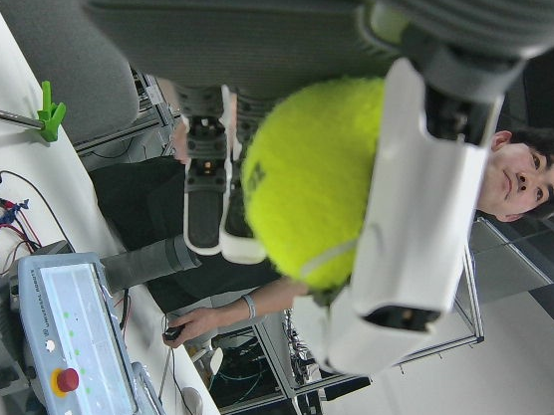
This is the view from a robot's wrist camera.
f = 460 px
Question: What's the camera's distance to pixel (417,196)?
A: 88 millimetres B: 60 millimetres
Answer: A

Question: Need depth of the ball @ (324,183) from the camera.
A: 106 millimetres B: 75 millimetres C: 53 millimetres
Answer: A

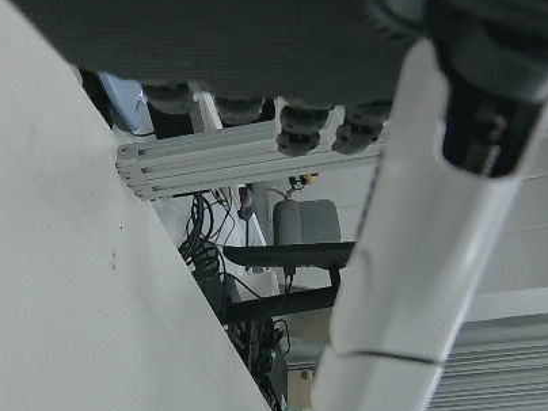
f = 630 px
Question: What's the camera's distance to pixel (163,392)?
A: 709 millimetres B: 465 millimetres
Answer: A

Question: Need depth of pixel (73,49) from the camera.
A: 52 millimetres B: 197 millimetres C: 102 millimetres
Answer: C

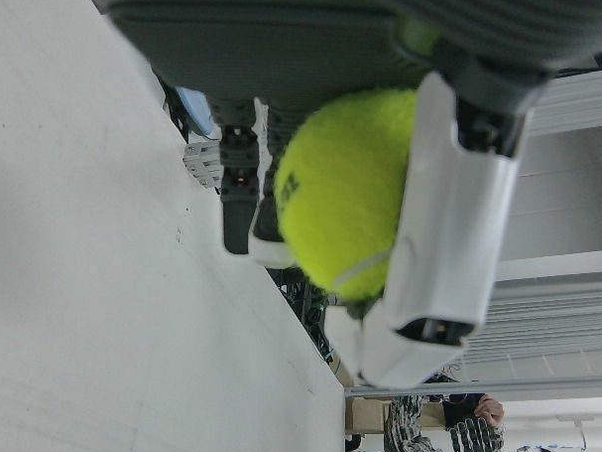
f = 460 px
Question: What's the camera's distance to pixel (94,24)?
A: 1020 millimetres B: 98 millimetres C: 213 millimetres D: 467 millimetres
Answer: D

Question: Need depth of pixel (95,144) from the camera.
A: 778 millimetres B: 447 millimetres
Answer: B

